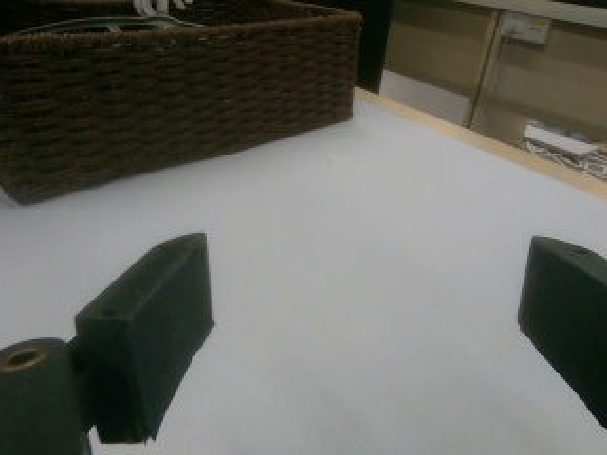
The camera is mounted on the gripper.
Estimate depth: the basket seen at (x=162, y=84). Tell me briefly.
Approximately 36.6 cm.
Looking from the camera, how much further away is point (x=207, y=38) than point (x=266, y=399)? Tell me briefly.
16.1 cm behind.
Find the distance between the basket seen at (x=162, y=84) and point (x=551, y=179). Answer in a sentence.
It's about 39.6 cm.
point (x=583, y=213) further from lens than point (x=109, y=302)
Yes or no?
yes
From this vantage point, how far off is point (x=532, y=146)? Tell me briefly.
Close to 222.1 cm.
Tell me how far into the scene point (x=368, y=186) sits, measured from the camera. Tell me briefly.
39.3 cm.
How far back from the lens is point (x=551, y=179)? Answer in a sentence.
The camera is 42.1 cm from point (x=551, y=179).
